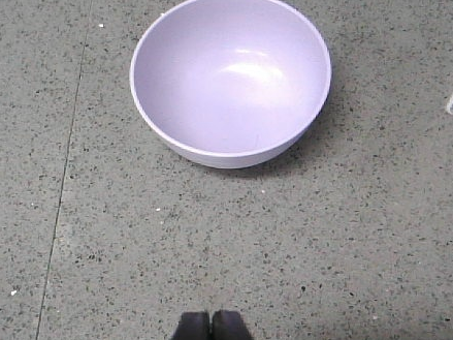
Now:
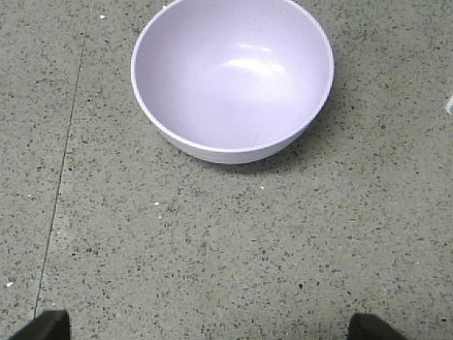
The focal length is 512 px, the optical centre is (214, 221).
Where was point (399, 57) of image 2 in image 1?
[397, 58]
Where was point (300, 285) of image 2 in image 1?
[303, 288]
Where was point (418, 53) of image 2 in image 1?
[415, 54]
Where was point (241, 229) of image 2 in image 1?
[243, 233]
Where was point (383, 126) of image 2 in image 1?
[382, 127]
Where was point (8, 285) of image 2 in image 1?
[13, 294]
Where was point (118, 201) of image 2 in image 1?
[119, 207]
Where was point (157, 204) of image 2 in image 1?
[158, 209]
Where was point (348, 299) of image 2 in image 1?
[351, 300]
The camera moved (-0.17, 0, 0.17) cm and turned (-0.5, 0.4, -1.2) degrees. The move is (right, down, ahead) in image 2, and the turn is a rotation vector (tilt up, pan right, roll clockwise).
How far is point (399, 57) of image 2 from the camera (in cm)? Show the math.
In image 1: (397, 58)
Lens distortion: small
With the camera's turn undone = (397, 58) rotated by (0.5, -0.4, 1.2) degrees = (397, 57)
Parallax in x = 397 - 399 = -2 px, too small to triangulate
Depth ≈ 40.8 cm
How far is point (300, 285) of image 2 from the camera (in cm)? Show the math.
In image 1: (303, 288)
Lens distortion: small
With the camera's turn undone = (303, 288) rotated by (0.5, -0.4, 1.2) degrees = (298, 285)
Parallax in x = 298 - 300 = -2 px, too small to triangulate
Depth ≈ 34.2 cm
